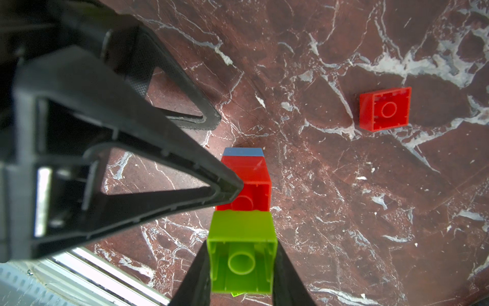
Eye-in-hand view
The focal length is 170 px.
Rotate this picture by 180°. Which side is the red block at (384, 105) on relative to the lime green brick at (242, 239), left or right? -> left
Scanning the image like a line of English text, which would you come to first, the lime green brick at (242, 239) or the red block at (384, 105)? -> the lime green brick
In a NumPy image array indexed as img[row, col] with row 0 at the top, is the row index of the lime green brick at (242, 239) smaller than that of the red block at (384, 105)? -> no
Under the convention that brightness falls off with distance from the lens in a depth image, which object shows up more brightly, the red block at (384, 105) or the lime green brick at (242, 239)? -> the lime green brick
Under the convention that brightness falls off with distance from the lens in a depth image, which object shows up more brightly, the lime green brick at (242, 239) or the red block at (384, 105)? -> the lime green brick
